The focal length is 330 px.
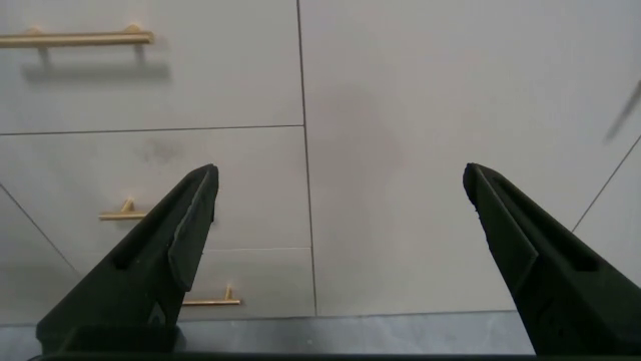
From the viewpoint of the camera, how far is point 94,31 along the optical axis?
12.45 inches

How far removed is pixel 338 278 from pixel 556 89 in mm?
477

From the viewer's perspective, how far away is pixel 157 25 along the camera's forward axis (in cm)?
31.5

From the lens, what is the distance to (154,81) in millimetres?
355

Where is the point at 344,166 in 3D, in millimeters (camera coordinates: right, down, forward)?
(35, -18, 457)

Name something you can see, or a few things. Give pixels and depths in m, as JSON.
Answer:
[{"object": "drawer fronts", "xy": [150, 181], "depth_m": 0.452}]

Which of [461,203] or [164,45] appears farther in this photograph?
[461,203]

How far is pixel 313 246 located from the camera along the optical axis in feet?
1.902

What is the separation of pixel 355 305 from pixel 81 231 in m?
0.547

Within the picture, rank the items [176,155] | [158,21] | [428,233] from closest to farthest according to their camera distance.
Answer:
[158,21] → [176,155] → [428,233]

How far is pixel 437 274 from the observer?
660 mm

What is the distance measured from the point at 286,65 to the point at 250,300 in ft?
1.712

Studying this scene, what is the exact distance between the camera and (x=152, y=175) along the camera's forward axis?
1.466ft

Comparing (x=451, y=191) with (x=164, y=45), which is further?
(x=451, y=191)

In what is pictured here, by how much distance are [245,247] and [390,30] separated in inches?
16.21

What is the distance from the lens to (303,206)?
507 mm

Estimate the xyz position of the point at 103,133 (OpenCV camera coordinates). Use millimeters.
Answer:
(-261, -56, 396)

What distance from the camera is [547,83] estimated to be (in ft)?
1.223
